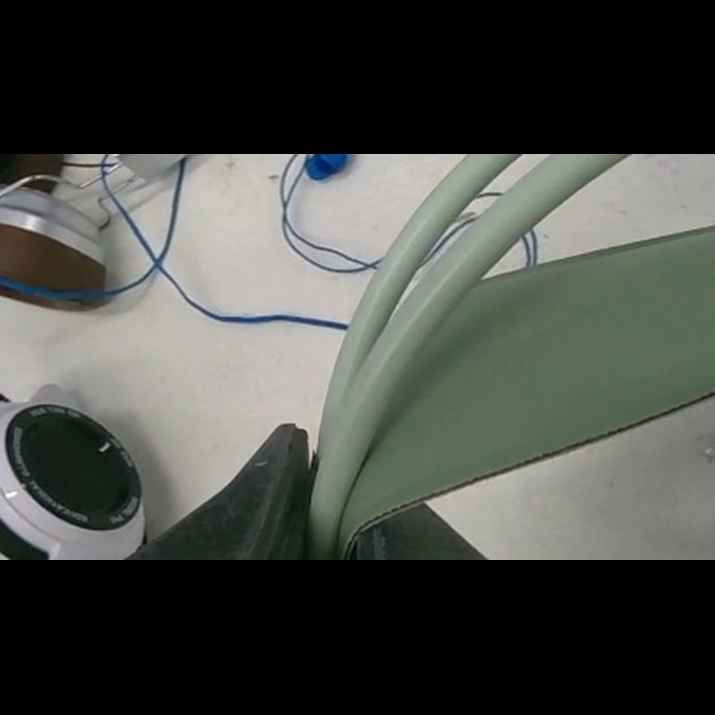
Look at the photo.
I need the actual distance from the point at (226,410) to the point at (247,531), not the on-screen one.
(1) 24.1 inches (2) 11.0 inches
2
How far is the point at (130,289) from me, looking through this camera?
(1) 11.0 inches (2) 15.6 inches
2
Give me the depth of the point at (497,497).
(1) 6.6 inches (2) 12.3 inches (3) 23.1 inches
2
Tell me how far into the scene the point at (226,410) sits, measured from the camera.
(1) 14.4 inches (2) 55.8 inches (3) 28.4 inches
1
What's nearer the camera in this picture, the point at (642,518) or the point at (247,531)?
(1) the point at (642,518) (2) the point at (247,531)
2
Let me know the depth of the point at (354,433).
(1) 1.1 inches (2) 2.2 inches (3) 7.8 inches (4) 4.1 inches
4
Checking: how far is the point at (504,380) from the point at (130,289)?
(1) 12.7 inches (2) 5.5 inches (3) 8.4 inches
1
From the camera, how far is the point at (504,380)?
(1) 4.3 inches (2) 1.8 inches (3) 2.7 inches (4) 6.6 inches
1
